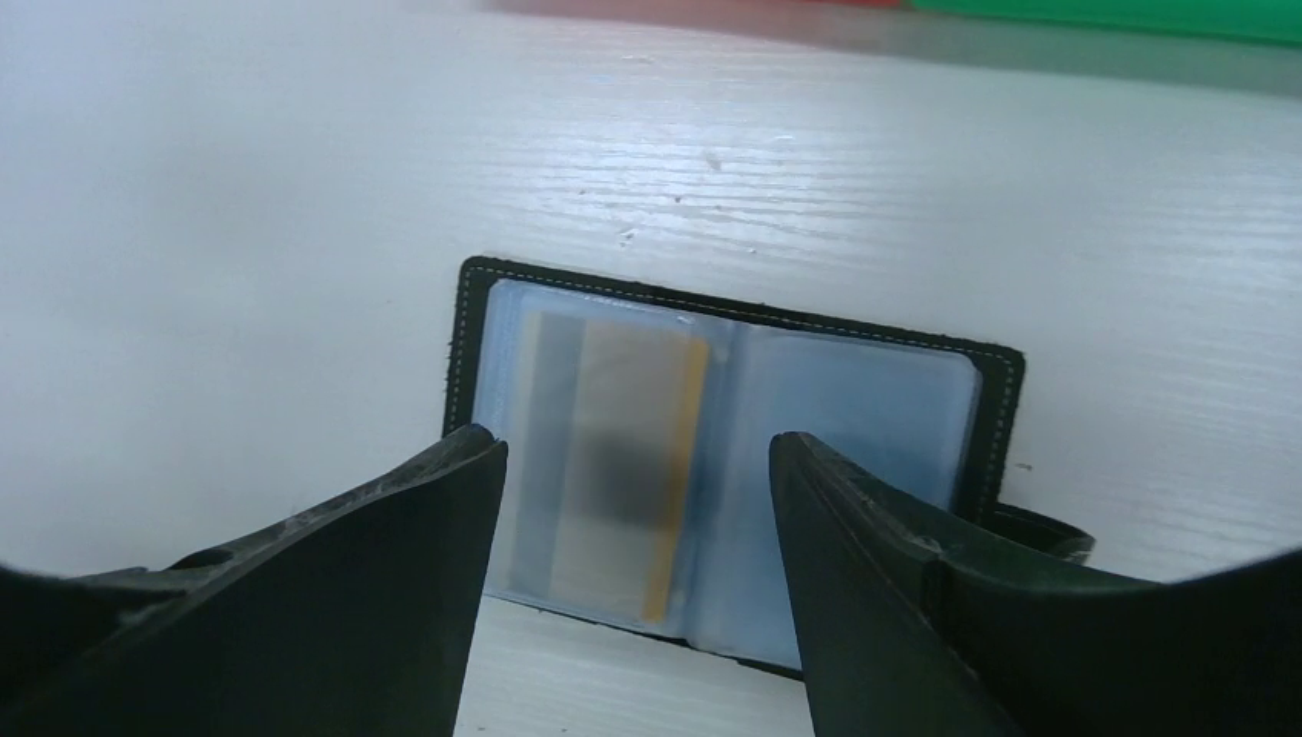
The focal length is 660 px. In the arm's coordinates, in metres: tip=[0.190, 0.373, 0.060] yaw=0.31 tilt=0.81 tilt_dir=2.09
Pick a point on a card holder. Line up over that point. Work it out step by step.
Card holder: at (639, 383)
Spot straight below the gripper: (667, 418)
Error right in the picture ≈ -0.009 m
Error up in the picture ≈ 0.009 m
Picture right, in the arm's axes = (cos(yaw), sin(yaw)) = (cos(0.31), sin(0.31)) = (0.952, 0.305)
Picture up, in the arm's axes = (-sin(yaw), cos(yaw)) = (-0.305, 0.952)
Move = error right × picture right + error up × picture up = -0.009 × (0.952, 0.305) + 0.009 × (-0.305, 0.952) = (-0.011, 0.006) m
Target = tip + move = (0.190, 0.373) + (-0.011, 0.006) = (0.179, 0.379) m
Distance to move = √((-0.011)² + 0.006²) = 0.013 m
Lined up before moving (within 0.02 m)? 0.013 < 0.02, so yes
